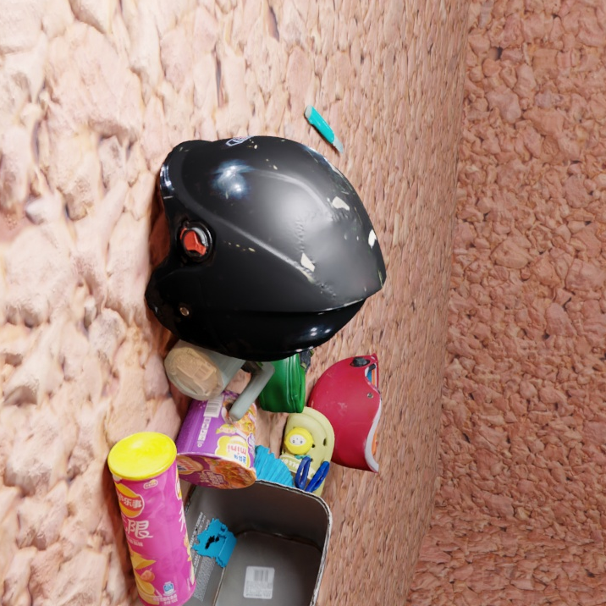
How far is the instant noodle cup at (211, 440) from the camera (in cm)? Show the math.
Edges: (225, 391), (224, 489)
Physical size ≈ 12.3 cm
Size in pixels = √((225 − 224)² + (489 − 391)²) = 98 px
Focal length ≈ 780 px
Depth = focal length × physical size ÷ size in pixels = 780 × 12.3 ÷ 98 = 97.9 cm
